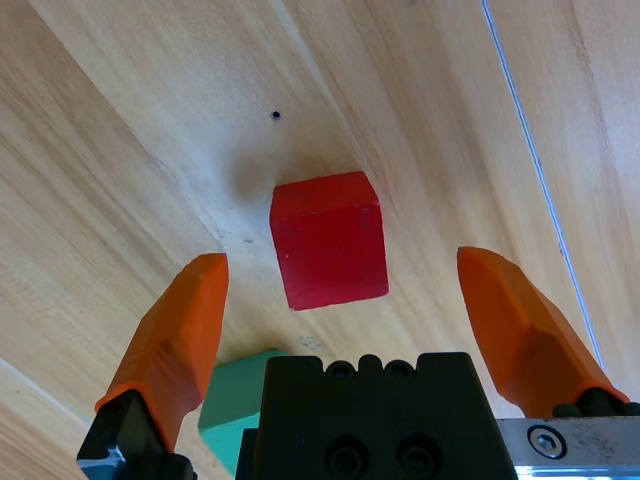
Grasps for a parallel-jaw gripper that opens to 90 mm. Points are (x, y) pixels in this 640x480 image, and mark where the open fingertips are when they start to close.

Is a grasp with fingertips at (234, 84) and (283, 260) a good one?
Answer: No

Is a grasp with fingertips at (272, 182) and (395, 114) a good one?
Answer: No

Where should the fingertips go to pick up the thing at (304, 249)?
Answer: [[255, 238], [397, 215]]

